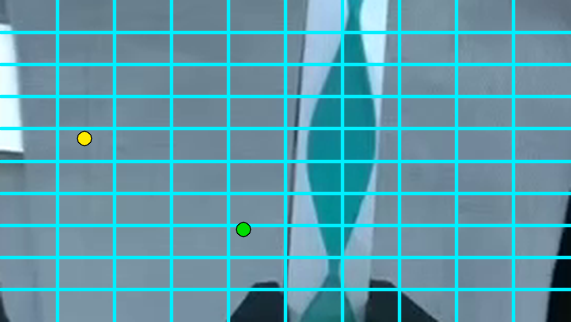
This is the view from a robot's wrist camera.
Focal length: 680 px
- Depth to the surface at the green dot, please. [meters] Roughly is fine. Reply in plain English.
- That's 0.16m.
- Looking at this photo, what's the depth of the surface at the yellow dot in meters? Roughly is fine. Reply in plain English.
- 0.15m.
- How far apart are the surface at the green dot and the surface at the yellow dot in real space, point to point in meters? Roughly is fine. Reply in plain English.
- Around 0.04m.
